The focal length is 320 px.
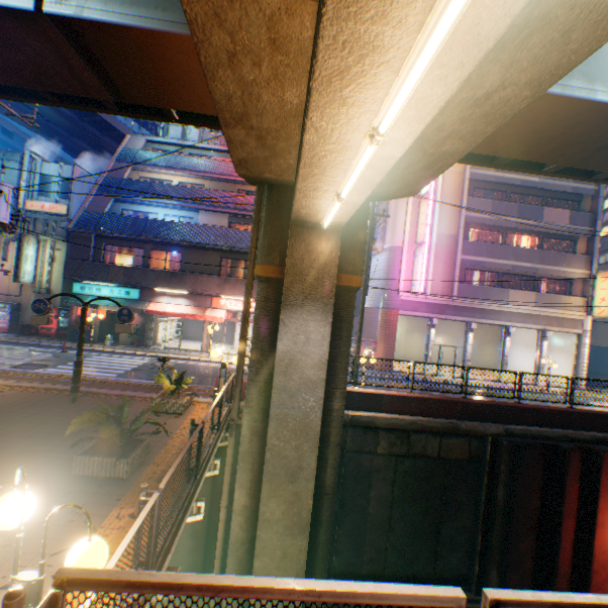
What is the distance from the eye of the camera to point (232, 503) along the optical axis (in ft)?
32.6

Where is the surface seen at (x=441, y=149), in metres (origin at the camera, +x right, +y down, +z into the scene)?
(2.43, -2.72, 5.74)

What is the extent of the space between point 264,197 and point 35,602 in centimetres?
918

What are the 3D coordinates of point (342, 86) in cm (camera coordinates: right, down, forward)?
(41, -233, 347)

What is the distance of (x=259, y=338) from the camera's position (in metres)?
9.64

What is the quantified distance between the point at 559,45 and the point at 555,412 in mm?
14011

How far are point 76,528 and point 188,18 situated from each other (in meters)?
7.15

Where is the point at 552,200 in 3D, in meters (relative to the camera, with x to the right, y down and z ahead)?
(19.71, -8.20, 25.87)

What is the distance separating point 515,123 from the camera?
6139 mm

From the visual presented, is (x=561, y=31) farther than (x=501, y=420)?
No

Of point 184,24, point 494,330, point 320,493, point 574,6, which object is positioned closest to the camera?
point 574,6

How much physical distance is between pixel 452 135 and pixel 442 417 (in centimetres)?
1071

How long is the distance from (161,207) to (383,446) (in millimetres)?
22122

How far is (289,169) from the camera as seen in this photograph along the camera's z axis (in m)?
7.19

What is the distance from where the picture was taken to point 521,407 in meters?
12.9

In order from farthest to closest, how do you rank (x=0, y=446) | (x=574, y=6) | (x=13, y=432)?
(x=13, y=432), (x=0, y=446), (x=574, y=6)

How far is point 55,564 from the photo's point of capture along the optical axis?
14.1 ft

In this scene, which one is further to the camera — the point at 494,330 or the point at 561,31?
the point at 494,330

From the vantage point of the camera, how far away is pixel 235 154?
22.0ft

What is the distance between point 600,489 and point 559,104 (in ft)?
45.4

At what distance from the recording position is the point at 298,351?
30.6 feet

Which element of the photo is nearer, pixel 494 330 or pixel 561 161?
pixel 561 161

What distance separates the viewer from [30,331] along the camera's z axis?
22.5 meters
